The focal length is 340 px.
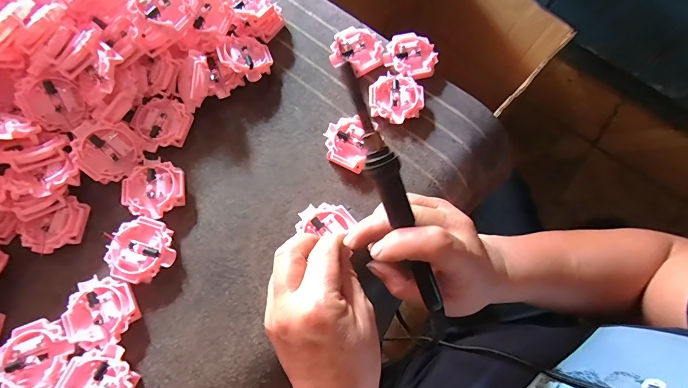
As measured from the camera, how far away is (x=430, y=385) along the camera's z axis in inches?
15.21

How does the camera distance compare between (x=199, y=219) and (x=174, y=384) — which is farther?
(x=199, y=219)

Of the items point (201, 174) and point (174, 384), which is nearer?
point (174, 384)

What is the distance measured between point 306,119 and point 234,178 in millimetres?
91

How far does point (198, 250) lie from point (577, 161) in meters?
1.210

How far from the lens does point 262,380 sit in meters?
0.263

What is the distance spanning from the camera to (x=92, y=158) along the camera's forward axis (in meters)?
0.288

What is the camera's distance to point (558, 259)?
0.311m

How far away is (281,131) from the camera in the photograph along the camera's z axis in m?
0.337

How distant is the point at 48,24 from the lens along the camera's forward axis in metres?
0.273

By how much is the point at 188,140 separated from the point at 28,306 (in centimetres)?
19.0

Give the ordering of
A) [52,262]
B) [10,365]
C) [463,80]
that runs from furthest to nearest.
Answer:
1. [463,80]
2. [52,262]
3. [10,365]

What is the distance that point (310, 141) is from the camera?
335 millimetres

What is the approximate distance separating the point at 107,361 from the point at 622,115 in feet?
4.877

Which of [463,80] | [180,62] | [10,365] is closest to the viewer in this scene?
[10,365]

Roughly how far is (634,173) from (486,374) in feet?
3.856

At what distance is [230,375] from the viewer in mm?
262

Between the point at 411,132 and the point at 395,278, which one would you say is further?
the point at 411,132

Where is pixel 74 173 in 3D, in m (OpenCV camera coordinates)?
(-0.233, -0.018, 0.288)

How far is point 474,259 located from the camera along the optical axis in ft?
0.739

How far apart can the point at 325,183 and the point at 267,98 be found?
0.362 feet

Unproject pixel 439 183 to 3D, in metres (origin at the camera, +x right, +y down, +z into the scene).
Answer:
(0.090, -0.010, 0.329)

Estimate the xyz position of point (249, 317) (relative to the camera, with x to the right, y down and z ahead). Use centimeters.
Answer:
(-7.8, 10.1, 27.7)
